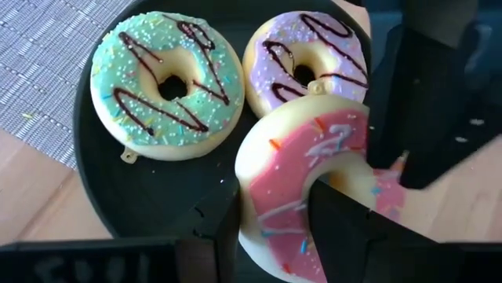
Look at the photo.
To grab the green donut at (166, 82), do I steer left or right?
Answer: left
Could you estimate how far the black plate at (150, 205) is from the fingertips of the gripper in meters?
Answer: 0.077
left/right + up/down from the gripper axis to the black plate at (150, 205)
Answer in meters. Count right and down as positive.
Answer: [-0.068, 0.026]
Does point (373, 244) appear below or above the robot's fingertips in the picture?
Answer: below
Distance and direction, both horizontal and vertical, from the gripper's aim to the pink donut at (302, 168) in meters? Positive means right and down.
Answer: [0.007, -0.017]
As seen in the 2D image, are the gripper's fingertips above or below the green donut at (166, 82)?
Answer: below
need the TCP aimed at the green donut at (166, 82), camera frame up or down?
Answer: up
